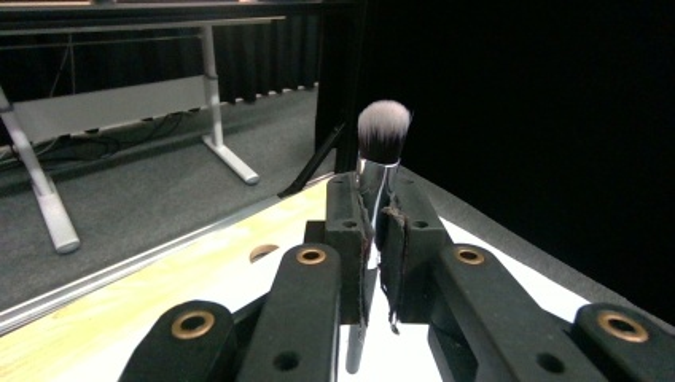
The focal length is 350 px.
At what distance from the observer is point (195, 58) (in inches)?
81.43

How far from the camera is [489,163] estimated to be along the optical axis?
3.797 ft

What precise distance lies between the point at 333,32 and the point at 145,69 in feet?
3.94

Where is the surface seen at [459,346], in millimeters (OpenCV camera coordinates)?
(25, 32, 71)

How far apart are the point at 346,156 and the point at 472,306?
5.113 feet

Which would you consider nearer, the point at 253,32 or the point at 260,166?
the point at 260,166

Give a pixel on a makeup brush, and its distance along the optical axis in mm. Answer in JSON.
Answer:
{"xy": [382, 134], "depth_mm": 84}

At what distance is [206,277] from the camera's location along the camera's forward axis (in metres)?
0.44

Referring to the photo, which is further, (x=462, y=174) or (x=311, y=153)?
(x=311, y=153)

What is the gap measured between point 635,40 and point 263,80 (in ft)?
6.87

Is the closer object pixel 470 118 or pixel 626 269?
pixel 626 269

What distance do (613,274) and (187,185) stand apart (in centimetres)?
159.8

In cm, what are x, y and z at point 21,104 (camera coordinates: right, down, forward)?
(-111.4, -30.7, 120.9)

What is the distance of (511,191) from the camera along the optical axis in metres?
1.13

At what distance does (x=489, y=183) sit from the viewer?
46.48 inches

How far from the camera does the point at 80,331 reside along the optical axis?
1.200 feet

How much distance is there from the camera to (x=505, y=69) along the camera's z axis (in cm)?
102.1

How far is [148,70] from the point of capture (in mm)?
1923
